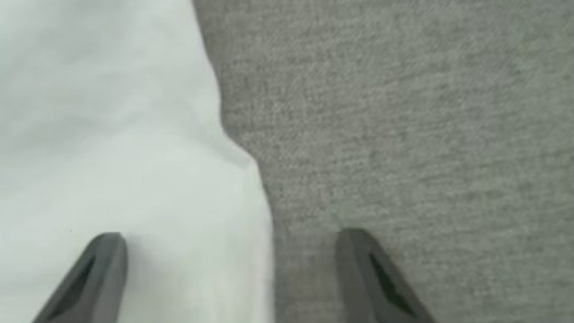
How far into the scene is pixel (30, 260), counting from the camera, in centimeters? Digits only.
9.8
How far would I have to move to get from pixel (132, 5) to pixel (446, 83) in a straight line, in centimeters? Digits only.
6.2
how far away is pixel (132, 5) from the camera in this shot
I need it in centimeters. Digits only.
10.6
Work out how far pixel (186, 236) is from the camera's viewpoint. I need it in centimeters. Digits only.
9.8
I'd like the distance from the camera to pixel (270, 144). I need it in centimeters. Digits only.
10.4
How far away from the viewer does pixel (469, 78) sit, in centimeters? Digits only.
10.5
